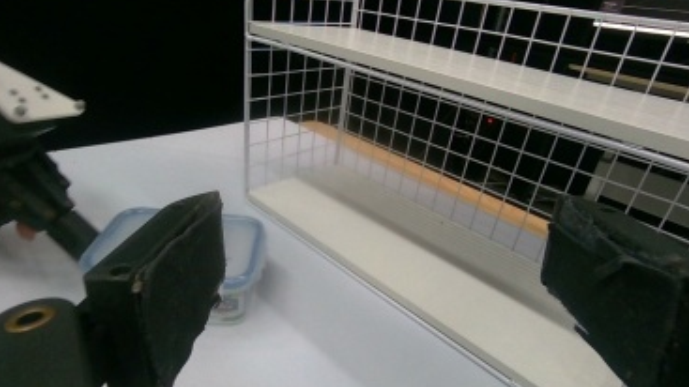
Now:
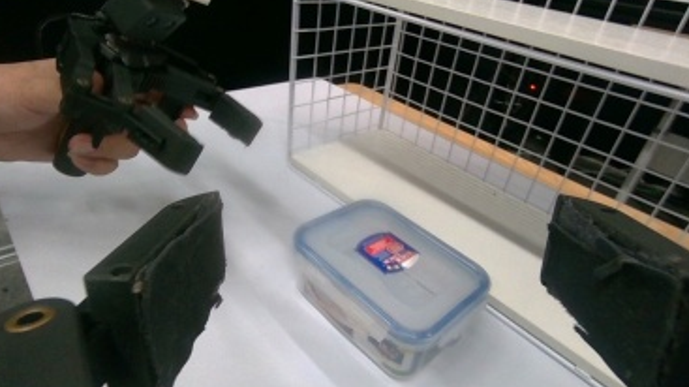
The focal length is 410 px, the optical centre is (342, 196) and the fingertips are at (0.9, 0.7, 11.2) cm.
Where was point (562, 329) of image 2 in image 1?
[498, 345]
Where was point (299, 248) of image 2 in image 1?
[260, 277]
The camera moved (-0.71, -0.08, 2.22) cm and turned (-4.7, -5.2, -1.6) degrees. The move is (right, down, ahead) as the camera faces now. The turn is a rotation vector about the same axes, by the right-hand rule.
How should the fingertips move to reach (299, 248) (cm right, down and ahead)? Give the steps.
Match in image 1: (260, 277)
Lens distortion: small
Without the rotation = (260, 277) rotated by (4.7, 5.2, 1.6) degrees = (297, 240)
Shift in y = 240 − 248 = -8 px, too small to triangulate
Depth by eye ≈ 27.8 cm
Right of the camera = (x − centre x) × depth / focal length = (299 − 342) × 27.8 / 410 = -2.9 cm
Down from the camera = (y − centre y) × depth / focal length = (248 − 196) × 27.8 / 410 = 3.5 cm
From the fingertips = (right, down, depth) − fingertips = (-2.9, 3.5, 27.8) − (0.9, 0.7, 11.2) = (-3.8, 2.8, 16.6) cm
Between the fingers? no
